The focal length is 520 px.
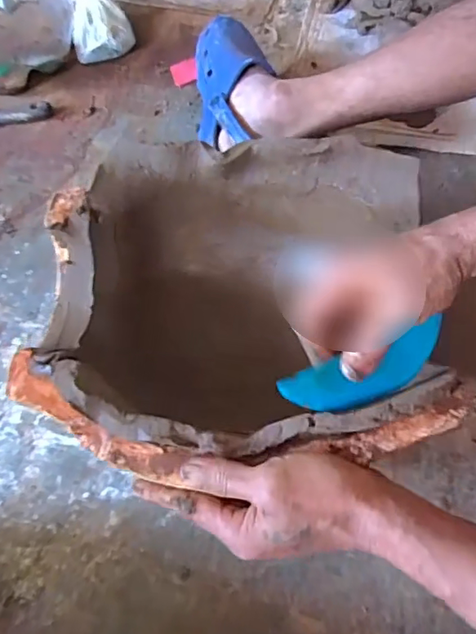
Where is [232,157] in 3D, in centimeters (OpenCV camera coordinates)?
(-0.5, -14.5, 45.4)

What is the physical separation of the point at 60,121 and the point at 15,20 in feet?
0.474

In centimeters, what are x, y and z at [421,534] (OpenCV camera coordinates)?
(10.7, 12.4, 32.5)

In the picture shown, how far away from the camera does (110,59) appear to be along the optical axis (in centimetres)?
78.0

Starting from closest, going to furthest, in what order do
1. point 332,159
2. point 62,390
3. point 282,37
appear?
point 62,390
point 332,159
point 282,37

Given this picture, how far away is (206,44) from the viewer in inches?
25.92

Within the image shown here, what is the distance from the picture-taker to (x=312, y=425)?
1.200 feet

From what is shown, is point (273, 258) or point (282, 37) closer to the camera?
point (273, 258)

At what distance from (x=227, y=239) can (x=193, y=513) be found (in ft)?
0.898

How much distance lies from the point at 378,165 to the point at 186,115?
14.63 inches

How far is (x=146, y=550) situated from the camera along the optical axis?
49.8cm

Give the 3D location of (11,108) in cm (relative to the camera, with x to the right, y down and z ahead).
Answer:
(-34.2, -31.7, 75.4)

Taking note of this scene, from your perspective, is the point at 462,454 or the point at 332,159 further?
the point at 462,454

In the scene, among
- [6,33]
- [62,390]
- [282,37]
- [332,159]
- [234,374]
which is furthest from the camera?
[282,37]

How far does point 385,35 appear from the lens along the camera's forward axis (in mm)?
698

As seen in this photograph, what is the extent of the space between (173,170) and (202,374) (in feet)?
0.631

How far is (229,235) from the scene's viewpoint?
1.767 ft

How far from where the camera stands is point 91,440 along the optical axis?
0.393 meters

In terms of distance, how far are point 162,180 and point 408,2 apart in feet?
1.573

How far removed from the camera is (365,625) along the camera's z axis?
18.21 inches

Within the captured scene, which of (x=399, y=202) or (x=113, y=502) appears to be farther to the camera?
(x=113, y=502)

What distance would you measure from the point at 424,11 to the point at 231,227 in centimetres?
46.1

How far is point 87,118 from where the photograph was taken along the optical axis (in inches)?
28.94
